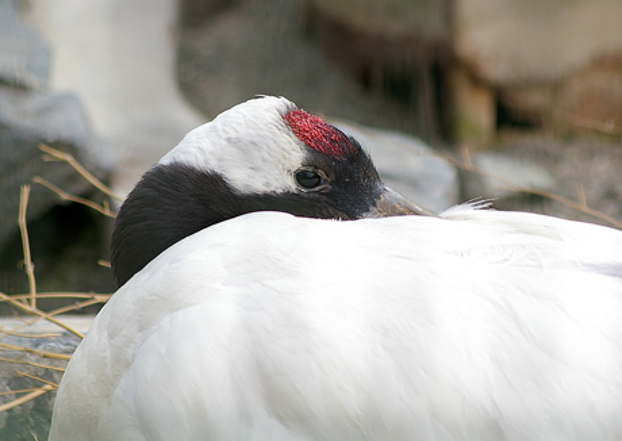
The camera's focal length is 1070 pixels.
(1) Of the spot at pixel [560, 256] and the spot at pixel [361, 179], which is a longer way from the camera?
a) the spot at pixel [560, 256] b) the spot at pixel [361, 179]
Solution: b)
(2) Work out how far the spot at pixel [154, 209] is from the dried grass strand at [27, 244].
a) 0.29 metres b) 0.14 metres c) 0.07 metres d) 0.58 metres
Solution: b)
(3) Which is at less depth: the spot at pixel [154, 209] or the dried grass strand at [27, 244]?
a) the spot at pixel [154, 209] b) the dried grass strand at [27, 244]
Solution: a)
